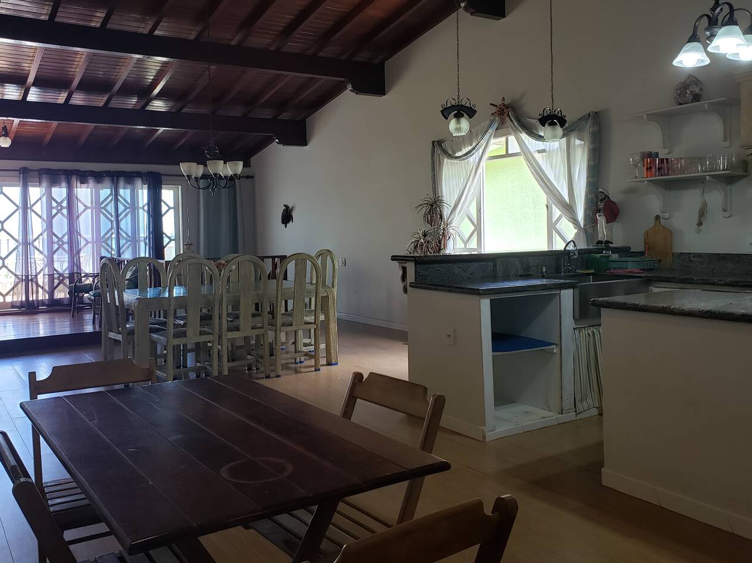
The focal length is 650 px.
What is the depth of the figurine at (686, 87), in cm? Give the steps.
Opposite edges: (688, 74), (688, 104)
Actual size: about 22.2 cm
Size in the image = 104 - 74 = 30 px
Distance from the camera = focal length * actual size / size in the image = 650 * 22.2 / 30 = 481.0 cm
